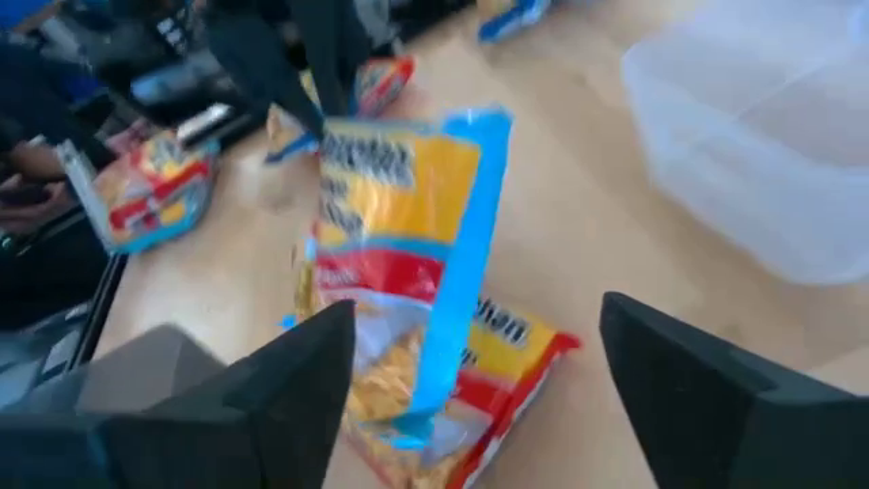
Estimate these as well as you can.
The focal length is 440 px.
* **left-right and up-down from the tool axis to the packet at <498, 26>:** right by 5.7 centimetres, up by 10.7 centimetres
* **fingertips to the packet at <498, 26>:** 42.9 centimetres
